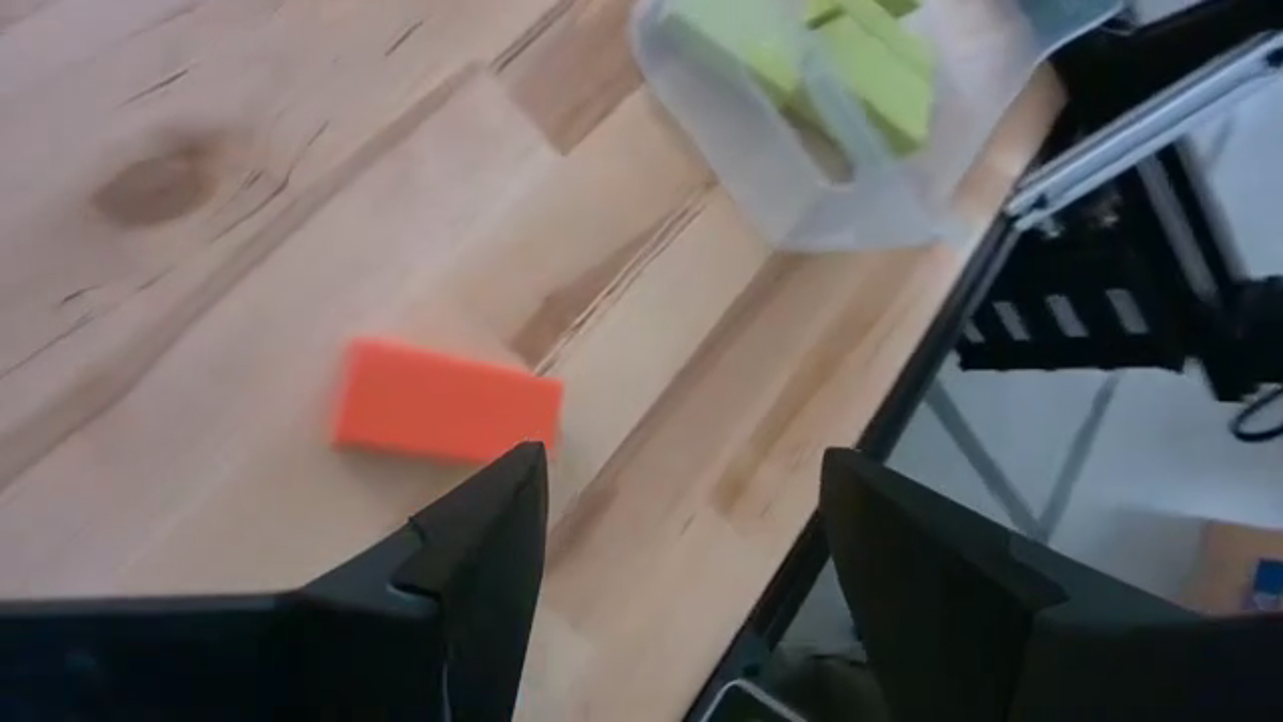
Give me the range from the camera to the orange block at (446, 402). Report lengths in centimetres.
Looking through the camera, the orange block at (446, 402) is about 18.4 centimetres away.

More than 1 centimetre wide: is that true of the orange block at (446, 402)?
Yes.

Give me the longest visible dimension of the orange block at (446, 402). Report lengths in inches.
Physically, the orange block at (446, 402) is about 2.5 inches in length.

